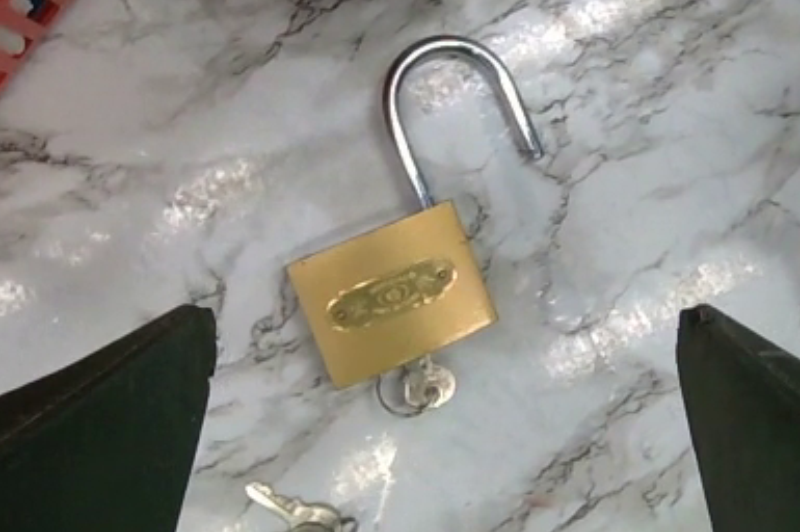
<question>How far ahead of the fingertips, in the direction they point, is the padlock in inches? Just the number.</question>
<answer>3.6</answer>
<question>How far must the jaws travel forward to reach the level of the silver shackle in inches? Just the number.</question>
<answer>6.7</answer>
<question>Please say if the silver shackle is on the left or right of the tool.</question>
<answer>left</answer>
